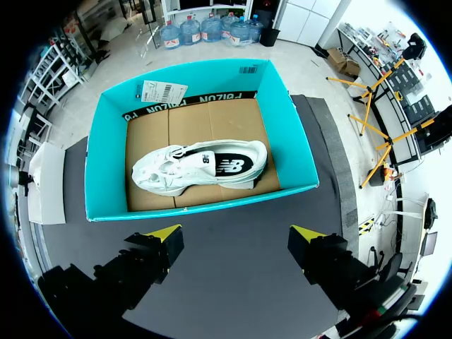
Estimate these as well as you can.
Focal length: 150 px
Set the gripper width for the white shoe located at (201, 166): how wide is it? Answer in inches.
3.0in.
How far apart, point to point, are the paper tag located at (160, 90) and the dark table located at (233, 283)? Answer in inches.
19.7in.
